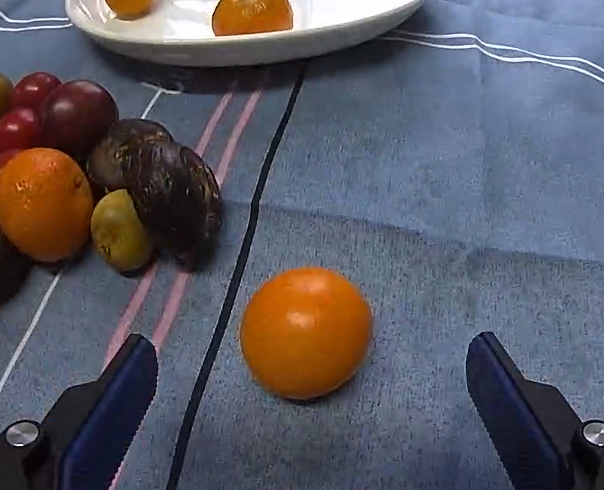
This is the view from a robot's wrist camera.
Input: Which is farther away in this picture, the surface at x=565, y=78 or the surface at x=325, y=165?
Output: the surface at x=565, y=78
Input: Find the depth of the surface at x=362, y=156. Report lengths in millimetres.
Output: 198 mm
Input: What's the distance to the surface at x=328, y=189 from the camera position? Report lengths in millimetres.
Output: 188 mm
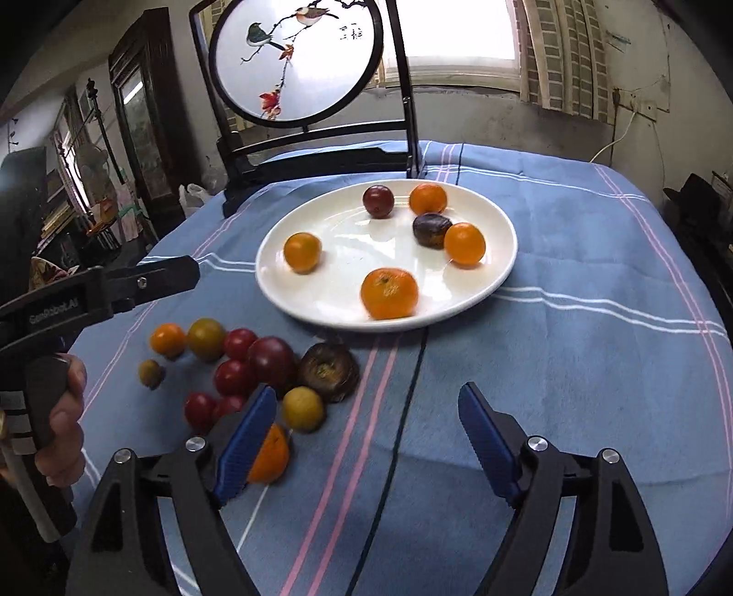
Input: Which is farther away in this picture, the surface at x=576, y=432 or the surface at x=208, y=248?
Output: the surface at x=208, y=248
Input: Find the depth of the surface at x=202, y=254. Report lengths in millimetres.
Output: 366 mm
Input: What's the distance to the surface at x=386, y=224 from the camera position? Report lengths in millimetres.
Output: 323 mm
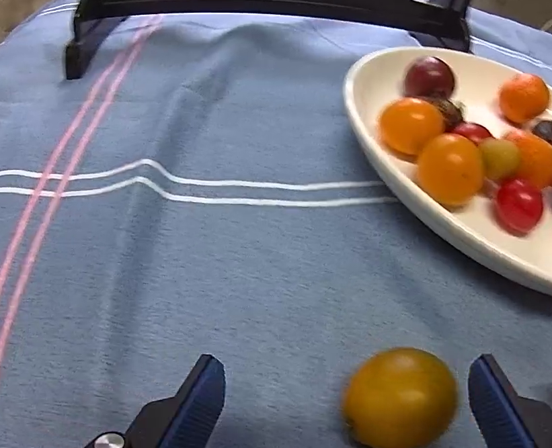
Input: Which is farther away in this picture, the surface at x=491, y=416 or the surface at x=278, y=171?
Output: the surface at x=278, y=171
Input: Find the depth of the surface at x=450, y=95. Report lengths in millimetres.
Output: 274 mm
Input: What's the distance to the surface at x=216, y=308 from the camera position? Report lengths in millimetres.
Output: 169 mm
